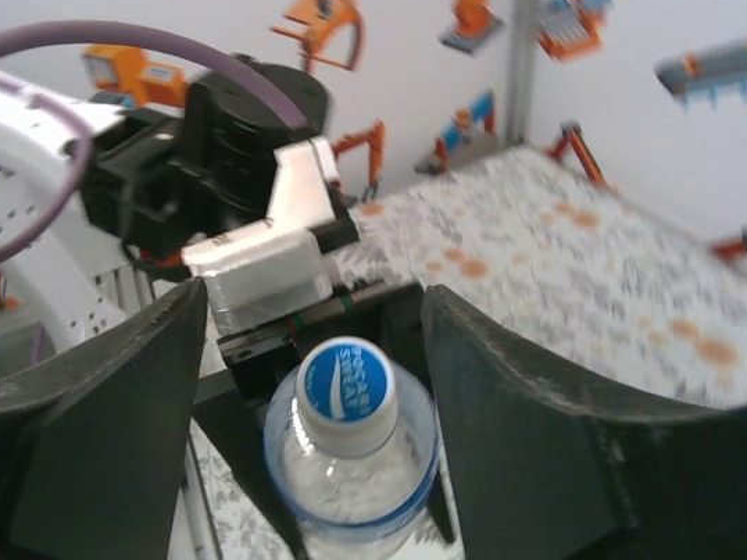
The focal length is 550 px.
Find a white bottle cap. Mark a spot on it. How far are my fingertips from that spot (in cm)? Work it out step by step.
Where the fingertips would meet: pixel (314, 294), depth ~ 14.9 cm
White bottle cap: pixel (347, 399), depth ~ 15.7 cm
Ahead = object depth - fingertip depth = 15.7 - 14.9 = 0.8 cm
Right of the fingertips ~ 1.0 cm
Down from the fingertips ~ 3.1 cm
Total distance = sqrt(ahead**2 + right**2 + down**2) = sqrt(0.8**2 + 1.0**2 + 3.1**2) = 3.4 cm
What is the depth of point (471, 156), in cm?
107.4
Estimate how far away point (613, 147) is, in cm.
87.6
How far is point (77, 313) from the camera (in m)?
0.519
